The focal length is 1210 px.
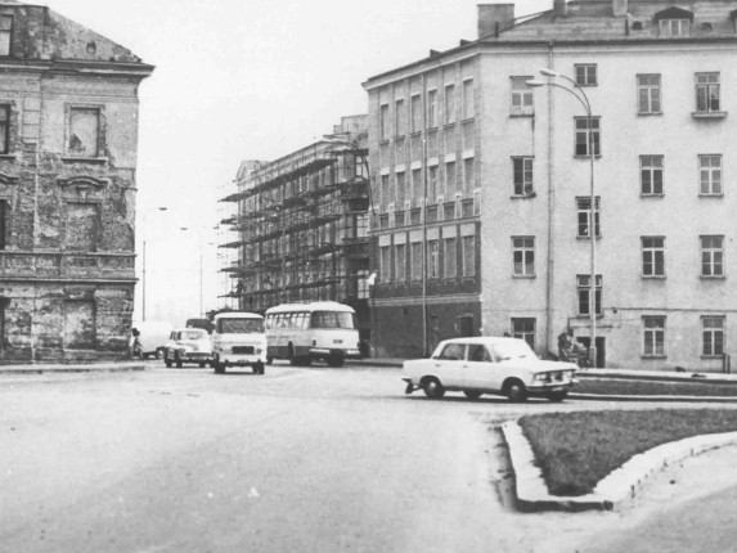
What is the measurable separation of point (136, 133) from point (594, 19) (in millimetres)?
23382

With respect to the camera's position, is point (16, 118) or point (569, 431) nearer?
point (569, 431)

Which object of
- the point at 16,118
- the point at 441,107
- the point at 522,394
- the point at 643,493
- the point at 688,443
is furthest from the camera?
the point at 441,107

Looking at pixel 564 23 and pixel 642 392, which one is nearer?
pixel 642 392

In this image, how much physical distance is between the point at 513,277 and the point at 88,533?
47861 millimetres

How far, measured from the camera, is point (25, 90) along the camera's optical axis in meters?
50.4

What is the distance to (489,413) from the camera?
78.5 ft

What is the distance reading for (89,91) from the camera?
2015 inches

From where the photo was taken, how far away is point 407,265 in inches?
2490

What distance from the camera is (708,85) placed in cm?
5698

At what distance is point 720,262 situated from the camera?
5617 cm

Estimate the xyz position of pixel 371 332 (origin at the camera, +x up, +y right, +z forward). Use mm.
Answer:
(-3097, 138, 67102)

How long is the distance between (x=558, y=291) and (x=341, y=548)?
157 feet

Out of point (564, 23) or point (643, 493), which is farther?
point (564, 23)

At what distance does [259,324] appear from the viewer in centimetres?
4413

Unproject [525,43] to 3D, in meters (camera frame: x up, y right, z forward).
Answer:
(11.07, 7.44, 57.44)

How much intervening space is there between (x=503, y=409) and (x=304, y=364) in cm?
3129

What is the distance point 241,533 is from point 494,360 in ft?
61.3

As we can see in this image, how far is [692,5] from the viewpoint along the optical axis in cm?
6063

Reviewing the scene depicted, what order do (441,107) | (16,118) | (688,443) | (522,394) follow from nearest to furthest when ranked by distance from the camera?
(688,443)
(522,394)
(16,118)
(441,107)

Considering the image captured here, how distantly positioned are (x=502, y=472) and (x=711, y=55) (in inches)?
1838

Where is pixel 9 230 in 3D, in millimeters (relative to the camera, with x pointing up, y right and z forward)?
(1891, -14885, 49733)

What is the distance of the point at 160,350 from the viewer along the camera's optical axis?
67326 millimetres
